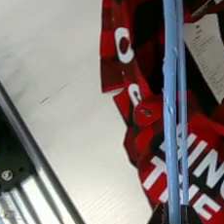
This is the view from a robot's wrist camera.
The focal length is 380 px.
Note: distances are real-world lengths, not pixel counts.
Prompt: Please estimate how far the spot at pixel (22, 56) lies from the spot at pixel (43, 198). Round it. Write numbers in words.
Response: twenty-two centimetres

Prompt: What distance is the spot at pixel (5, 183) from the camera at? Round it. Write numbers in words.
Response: fifty-six centimetres

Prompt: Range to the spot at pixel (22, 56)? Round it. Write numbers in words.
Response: sixty-two centimetres

